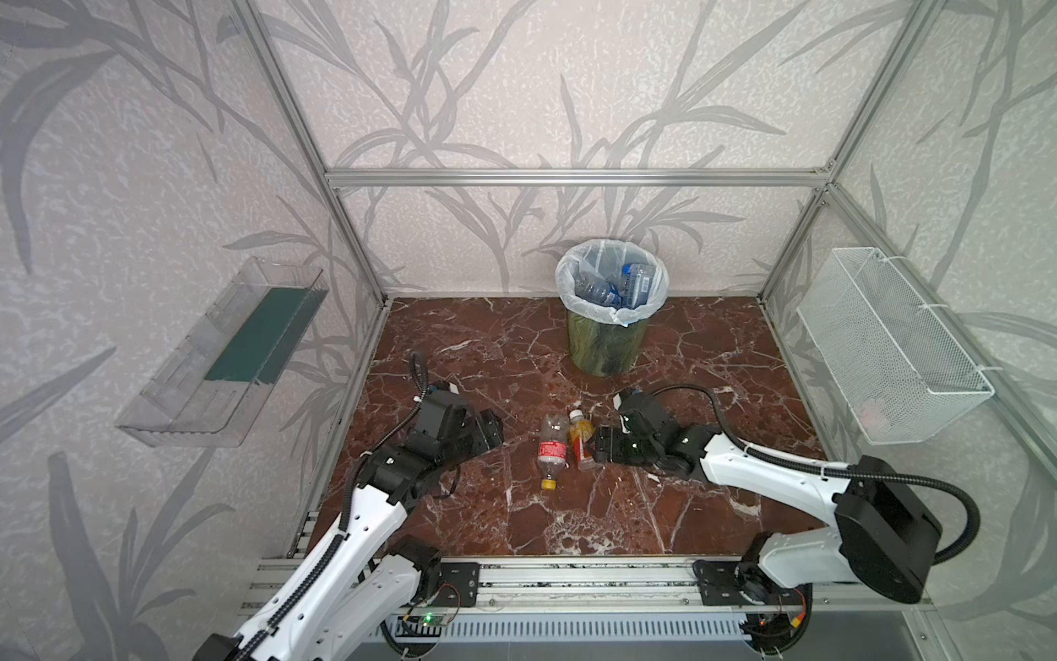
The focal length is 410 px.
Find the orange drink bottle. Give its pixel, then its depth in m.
(581, 429), 0.898 m
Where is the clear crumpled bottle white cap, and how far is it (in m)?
(589, 285), 0.978 m
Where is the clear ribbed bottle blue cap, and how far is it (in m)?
(639, 277), 0.913 m
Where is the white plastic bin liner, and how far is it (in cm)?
(610, 253), 98.8 cm
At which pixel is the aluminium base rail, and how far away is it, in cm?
(467, 598), 73.3 cm
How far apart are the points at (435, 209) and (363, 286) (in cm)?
34.5
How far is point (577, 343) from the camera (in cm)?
98.2
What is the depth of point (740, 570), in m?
0.693
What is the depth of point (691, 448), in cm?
60.6
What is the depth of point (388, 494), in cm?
49.9
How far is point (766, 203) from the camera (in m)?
1.055
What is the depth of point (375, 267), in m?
1.193
